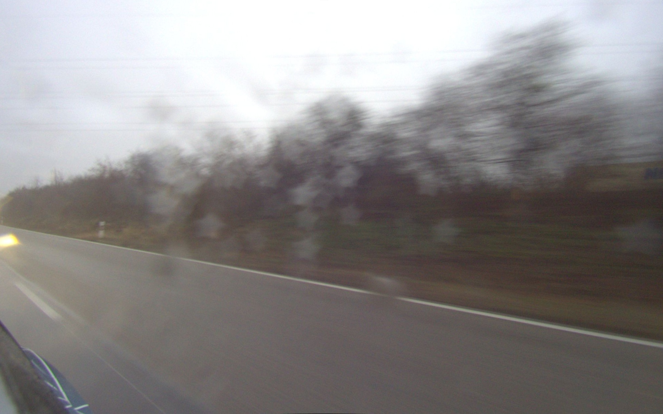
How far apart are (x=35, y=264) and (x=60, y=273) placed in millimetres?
2491

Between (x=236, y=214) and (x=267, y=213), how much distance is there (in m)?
2.35

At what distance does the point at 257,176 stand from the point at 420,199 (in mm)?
8324

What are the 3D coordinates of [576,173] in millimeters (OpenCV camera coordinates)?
(6413, -798, 8817)

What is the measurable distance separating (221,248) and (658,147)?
1363cm

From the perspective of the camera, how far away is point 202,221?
719 inches

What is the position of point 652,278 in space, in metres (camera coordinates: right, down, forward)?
(5.75, 1.24, 6.09)

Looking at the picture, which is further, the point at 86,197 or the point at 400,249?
the point at 86,197

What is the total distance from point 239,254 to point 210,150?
30.2 feet

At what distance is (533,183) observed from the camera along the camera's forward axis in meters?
8.87

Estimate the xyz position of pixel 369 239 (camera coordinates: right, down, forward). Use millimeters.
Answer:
(1290, 987, 10353)

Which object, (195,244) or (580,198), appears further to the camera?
(195,244)

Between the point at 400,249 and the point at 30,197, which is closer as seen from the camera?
the point at 400,249

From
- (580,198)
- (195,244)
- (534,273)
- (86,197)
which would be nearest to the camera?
(534,273)

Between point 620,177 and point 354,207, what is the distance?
294 inches

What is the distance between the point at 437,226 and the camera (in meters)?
9.37

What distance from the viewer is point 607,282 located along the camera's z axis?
6.37 metres

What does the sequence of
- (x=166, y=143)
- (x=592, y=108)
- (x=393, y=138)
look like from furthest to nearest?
(x=166, y=143) > (x=393, y=138) > (x=592, y=108)

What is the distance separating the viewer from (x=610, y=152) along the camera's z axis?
793 cm

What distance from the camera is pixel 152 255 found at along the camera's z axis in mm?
11901

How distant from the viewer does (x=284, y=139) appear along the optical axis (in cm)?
1590

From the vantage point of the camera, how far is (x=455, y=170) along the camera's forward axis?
10.0 meters

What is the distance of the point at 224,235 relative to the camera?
15.4 meters
